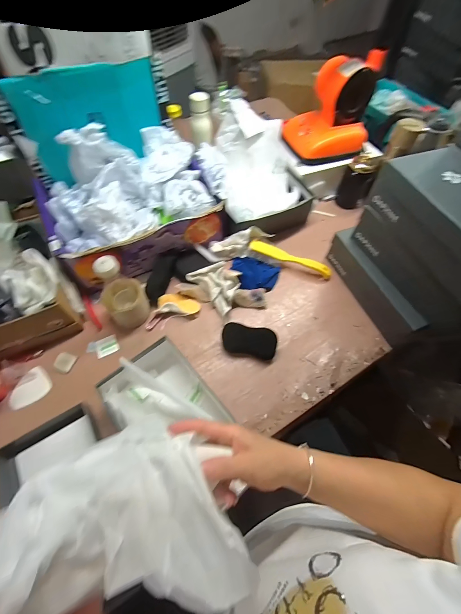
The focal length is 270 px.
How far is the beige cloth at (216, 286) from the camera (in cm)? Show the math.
Edges: (186, 274), (226, 316)
True span across the line of sight: about 14.3 cm
Apparent span = sqrt((226 - 186)^2 + (316 - 274)^2) = 58 px
Depth = focal length * true span / apparent span = 270 * 14.3 / 58 = 66.6 cm
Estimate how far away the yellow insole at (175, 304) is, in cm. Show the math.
Edges: (157, 303), (201, 307)
True span across the line of sight: about 10.5 cm
Apparent span = sqrt((201 - 157)^2 + (307 - 303)^2) = 44 px
Depth = focal length * true span / apparent span = 270 * 10.5 / 44 = 64.4 cm
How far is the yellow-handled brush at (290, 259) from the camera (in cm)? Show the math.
Edges: (250, 243), (331, 274)
True span across the line of sight: about 22.9 cm
Apparent span = sqrt((331 - 250)^2 + (274 - 243)^2) = 87 px
Depth = focal length * true span / apparent span = 270 * 22.9 / 87 = 71.1 cm
